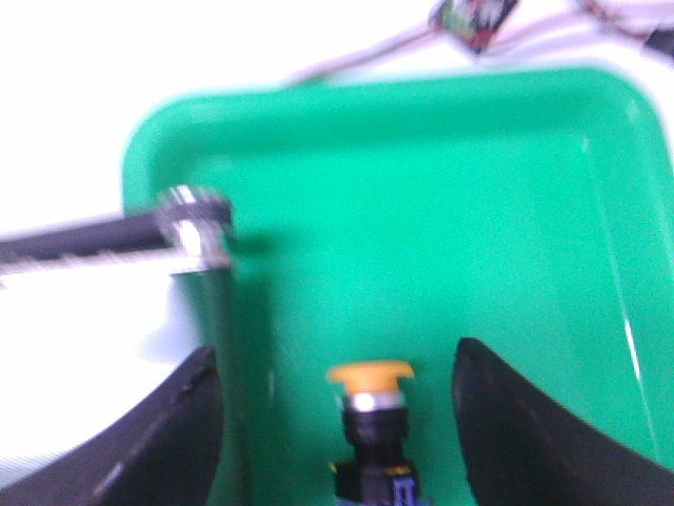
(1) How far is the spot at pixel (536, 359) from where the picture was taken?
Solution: approx. 0.265 meters
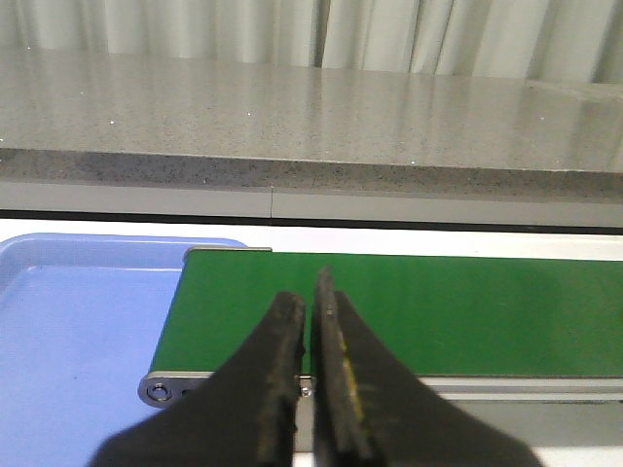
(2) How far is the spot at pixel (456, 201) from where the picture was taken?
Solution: approx. 0.620 meters
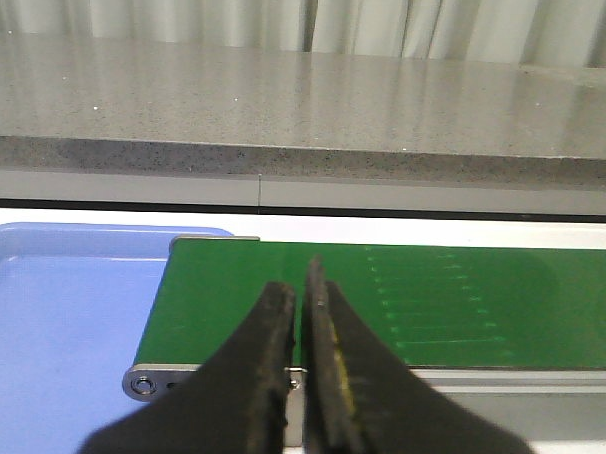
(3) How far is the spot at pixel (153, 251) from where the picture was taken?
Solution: approx. 0.518 meters
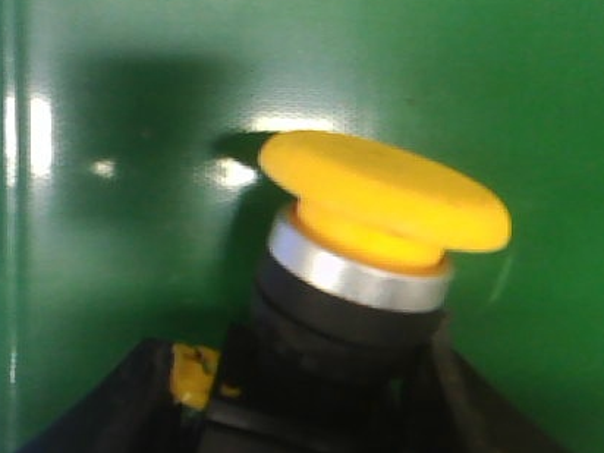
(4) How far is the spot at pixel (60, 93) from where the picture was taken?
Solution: approx. 0.134 meters
